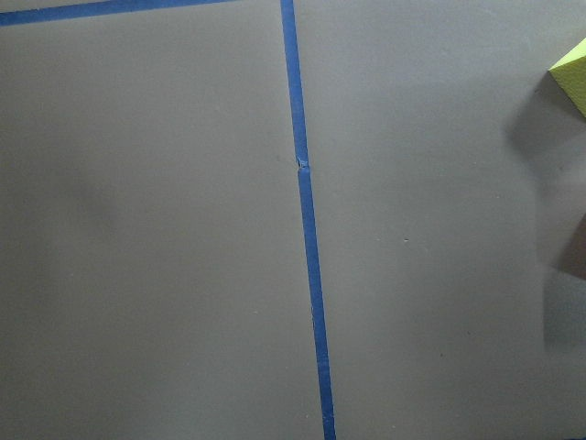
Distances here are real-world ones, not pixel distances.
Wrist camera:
Input: What's the as-the-crow-flies distance from pixel (x=557, y=320) to pixel (x=146, y=67)? No need to be exact. Don't use digits.
Output: Fifteen inches.
Input: Tell me the distance from the viewpoint to pixel (x=445, y=271). No need to be exact. Don't use digits.
Output: Fourteen inches.
Input: What distance separates pixel (x=146, y=67) from the camera? No need to be exact. Don't use digits.
Output: Thirteen inches.
